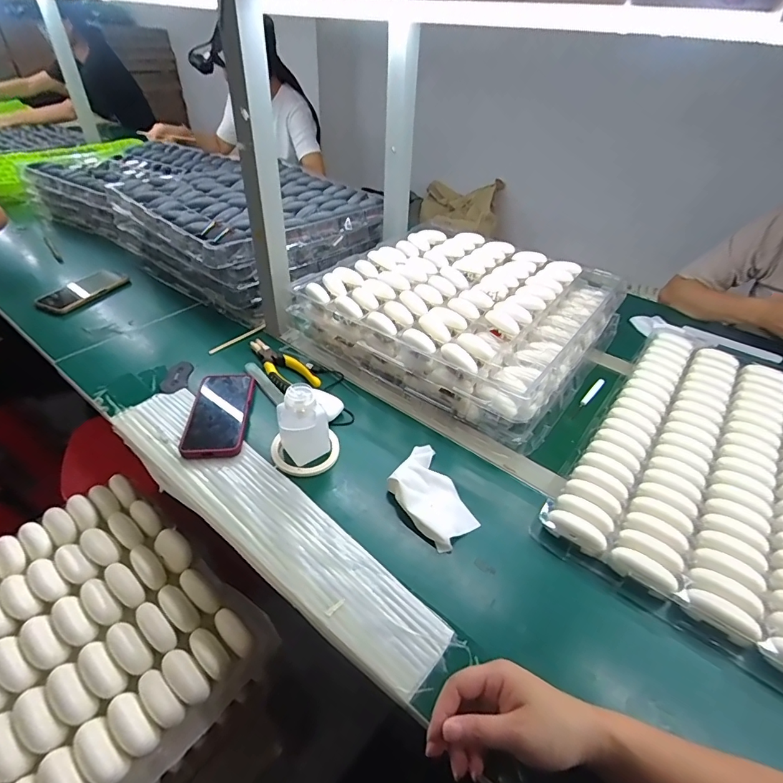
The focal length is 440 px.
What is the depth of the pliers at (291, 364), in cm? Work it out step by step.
Edge pixels: (251, 341), (320, 389)
Physical span across the view ~ 14.2 cm
Span in the image = sqrt((320 - 251)**2 + (389 - 341)**2) = 84 px
Distance = focal length * physical span / span in the image = 440 * 14.2 / 84 = 74.4 cm
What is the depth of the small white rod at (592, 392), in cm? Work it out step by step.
Edge pixels: (603, 378), (580, 406)
Physical span across the view ~ 6.2 cm
Span in the image = sqrt((603 - 580)**2 + (406 - 378)**2) = 36 px
Distance = focal length * physical span / span in the image = 440 * 6.2 / 36 = 75.8 cm
